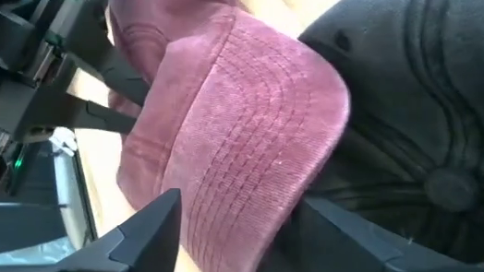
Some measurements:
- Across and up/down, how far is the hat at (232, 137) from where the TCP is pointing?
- left: 0.4 centimetres, up: 2.1 centimetres
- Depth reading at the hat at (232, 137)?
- 11.8 centimetres
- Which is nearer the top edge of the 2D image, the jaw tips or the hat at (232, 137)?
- the hat at (232, 137)
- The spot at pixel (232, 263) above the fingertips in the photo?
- no
